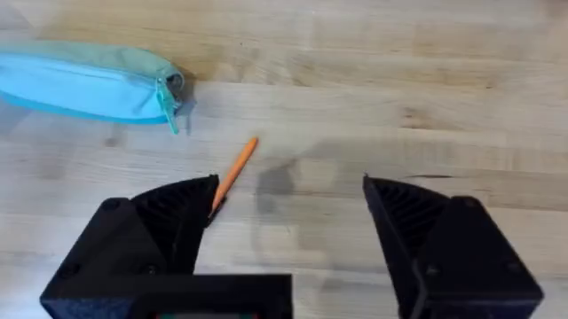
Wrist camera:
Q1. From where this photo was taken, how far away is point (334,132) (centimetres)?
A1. approximately 40.5 cm

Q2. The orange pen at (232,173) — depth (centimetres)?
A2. approximately 39.8 cm

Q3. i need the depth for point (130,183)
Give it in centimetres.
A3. approximately 40.8 cm

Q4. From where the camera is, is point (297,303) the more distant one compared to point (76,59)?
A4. yes

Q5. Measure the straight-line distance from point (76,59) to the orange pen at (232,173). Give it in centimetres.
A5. approximately 20.2 cm

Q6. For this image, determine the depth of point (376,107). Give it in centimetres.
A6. approximately 40.5 cm

